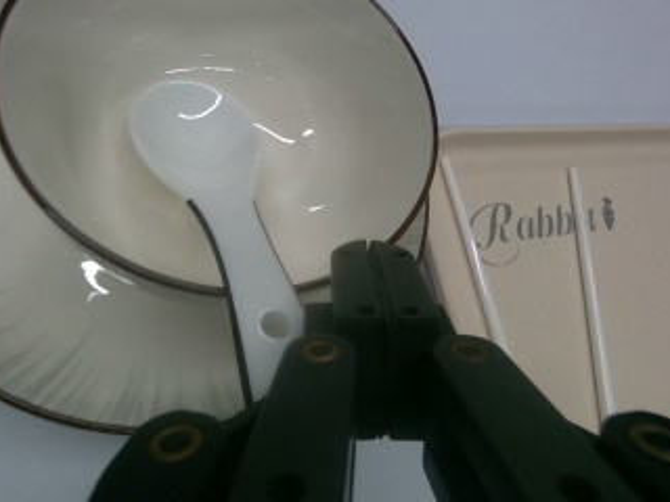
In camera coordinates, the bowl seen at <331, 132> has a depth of 175 mm.
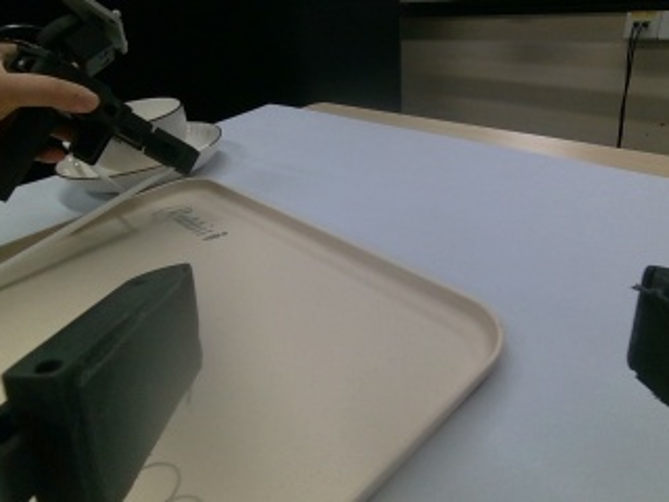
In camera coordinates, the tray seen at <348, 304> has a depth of 279 mm.
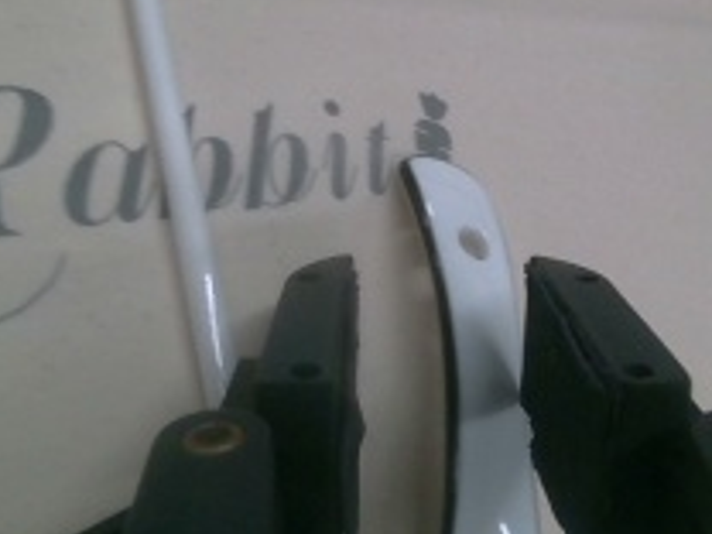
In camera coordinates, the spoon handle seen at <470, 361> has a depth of 96 mm.
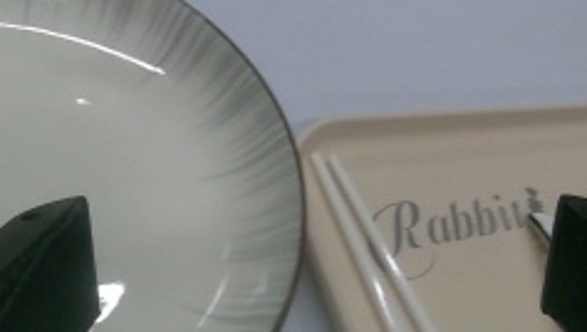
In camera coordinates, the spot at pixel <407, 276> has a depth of 201 mm.
